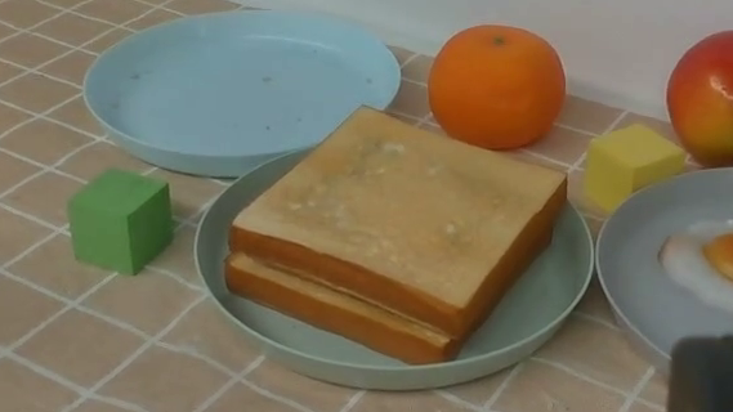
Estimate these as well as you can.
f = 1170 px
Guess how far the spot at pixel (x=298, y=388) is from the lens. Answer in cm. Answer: 49.3 centimeters
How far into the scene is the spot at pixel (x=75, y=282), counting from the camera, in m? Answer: 0.554 meters
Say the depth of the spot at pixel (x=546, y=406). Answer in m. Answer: 0.483 meters
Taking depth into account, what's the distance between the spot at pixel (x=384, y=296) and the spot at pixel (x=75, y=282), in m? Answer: 0.156 meters
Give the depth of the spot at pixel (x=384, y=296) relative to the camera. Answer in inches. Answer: 19.5 inches
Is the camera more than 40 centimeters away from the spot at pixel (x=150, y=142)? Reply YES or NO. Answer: YES
